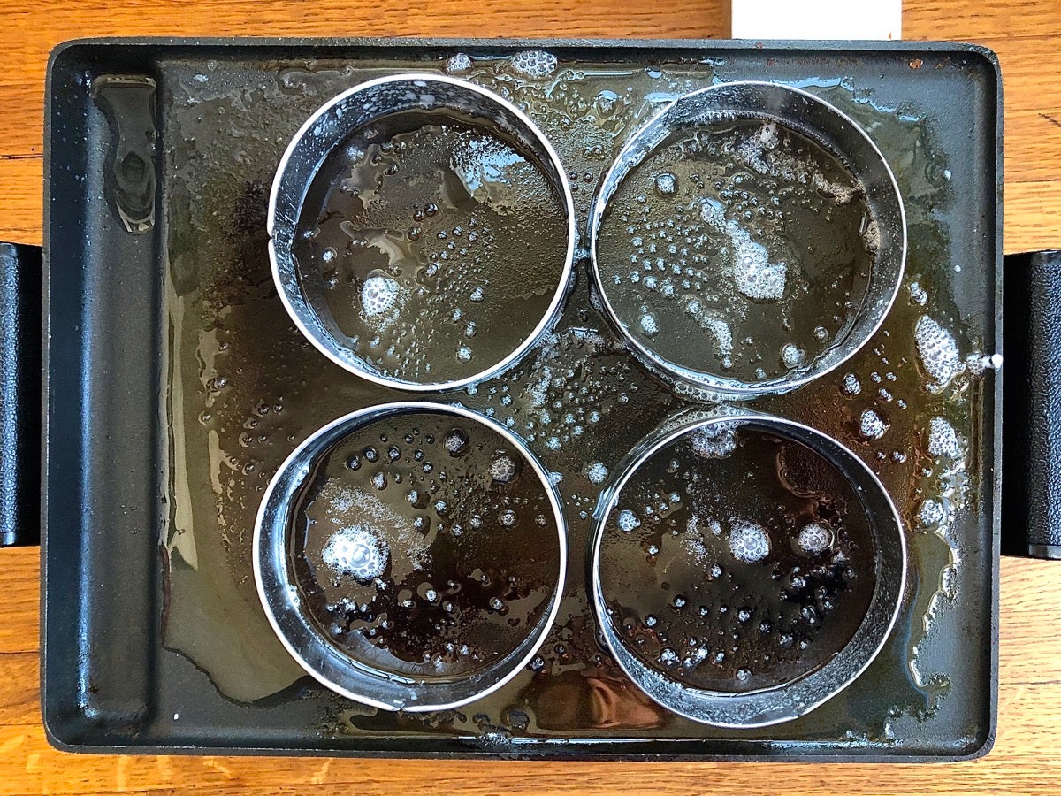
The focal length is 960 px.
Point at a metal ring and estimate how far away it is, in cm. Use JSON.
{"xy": [840, 148], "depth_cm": 29.7}
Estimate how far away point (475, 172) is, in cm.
30.1
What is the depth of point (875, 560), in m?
0.301
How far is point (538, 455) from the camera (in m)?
0.300
